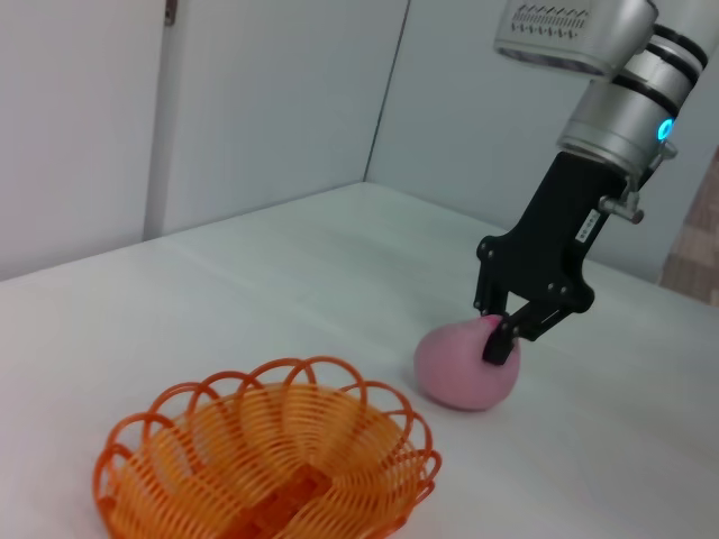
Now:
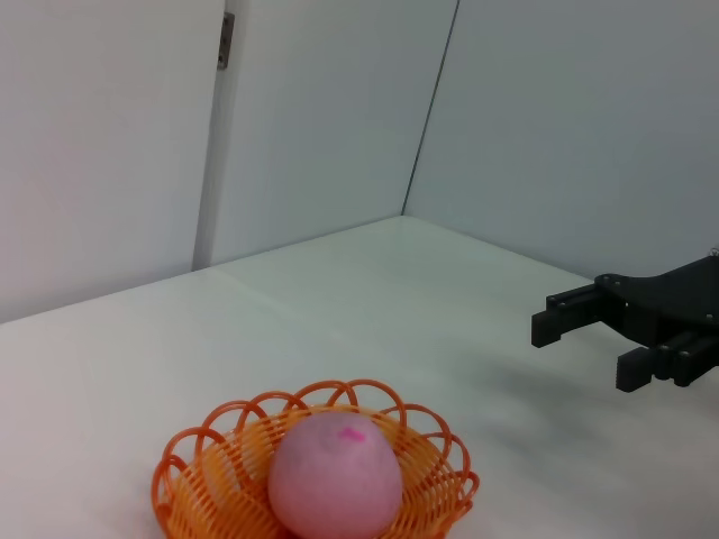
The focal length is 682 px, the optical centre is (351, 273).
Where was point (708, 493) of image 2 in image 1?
[668, 462]
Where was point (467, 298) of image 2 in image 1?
[429, 267]
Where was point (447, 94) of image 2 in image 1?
[408, 57]
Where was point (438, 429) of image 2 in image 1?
[400, 406]
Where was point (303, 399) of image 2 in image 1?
[259, 378]
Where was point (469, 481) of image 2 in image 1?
[431, 459]
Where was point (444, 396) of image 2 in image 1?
[405, 369]
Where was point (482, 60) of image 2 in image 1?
[444, 20]
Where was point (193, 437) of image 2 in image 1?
[140, 423]
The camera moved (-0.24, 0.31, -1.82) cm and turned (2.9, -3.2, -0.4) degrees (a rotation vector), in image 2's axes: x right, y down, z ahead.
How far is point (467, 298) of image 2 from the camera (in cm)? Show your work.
In image 1: (429, 267)
Lens distortion: small
Without the rotation = (429, 267) rotated by (-2.9, 3.2, 0.4) degrees = (468, 302)
Parallax in y = 302 - 298 = 4 px, too small to triangulate
Depth ≈ 68.7 cm
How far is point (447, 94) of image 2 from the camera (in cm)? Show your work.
In image 1: (408, 57)
Lens distortion: small
Without the rotation = (408, 57) rotated by (-2.9, 3.2, 0.4) degrees = (447, 94)
Parallax in x = 447 - 447 = 0 px, too small to triangulate
Depth ≈ 87.5 cm
